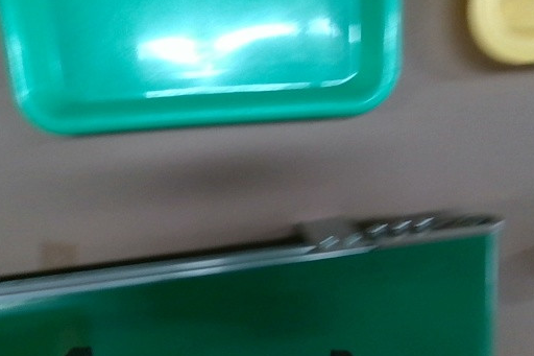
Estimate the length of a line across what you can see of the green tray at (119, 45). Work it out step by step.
Physical size ~ 25.4 cm
Edges: (5, 48), (399, 48)
Size in pixels = 399 - 5 = 394 px
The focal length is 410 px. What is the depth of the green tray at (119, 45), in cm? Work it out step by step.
Depth = focal length * physical size / size in pixels = 410 * 25.4 / 394 = 26.4 cm
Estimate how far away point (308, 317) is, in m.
0.254
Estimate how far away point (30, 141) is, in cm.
29.5
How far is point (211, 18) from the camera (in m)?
0.274
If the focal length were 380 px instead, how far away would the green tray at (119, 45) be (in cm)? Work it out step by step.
Depth = focal length * physical size / size in pixels = 380 * 25.4 / 394 = 24.5 cm
